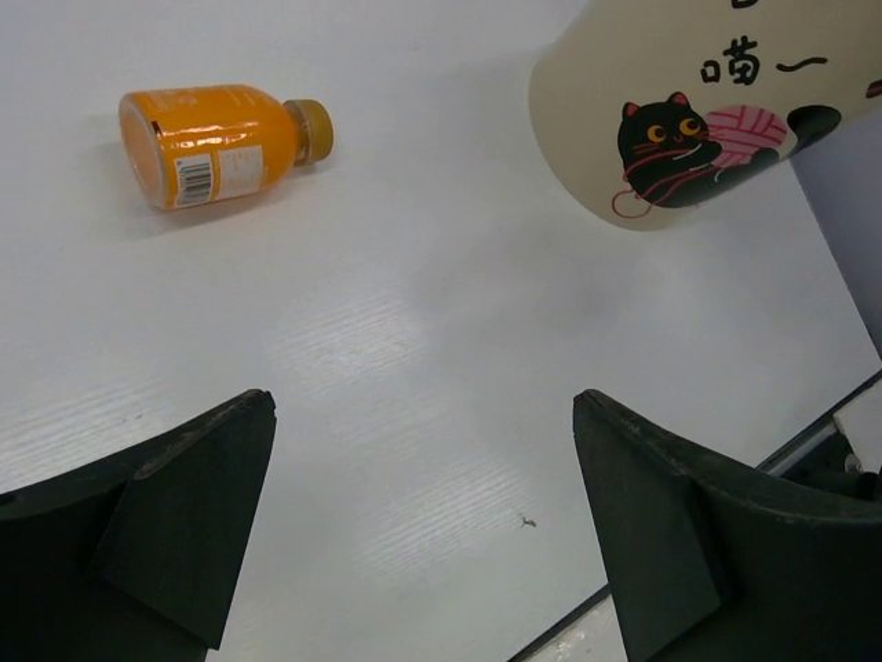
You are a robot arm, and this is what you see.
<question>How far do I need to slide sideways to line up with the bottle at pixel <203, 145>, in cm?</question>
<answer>Something like 12.6cm to the left.</answer>
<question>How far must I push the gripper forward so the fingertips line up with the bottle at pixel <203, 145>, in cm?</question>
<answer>It's 18.6cm.</answer>
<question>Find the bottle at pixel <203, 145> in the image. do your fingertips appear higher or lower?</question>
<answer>In the image, the fingertips appear lower than the bottle at pixel <203, 145>.</answer>
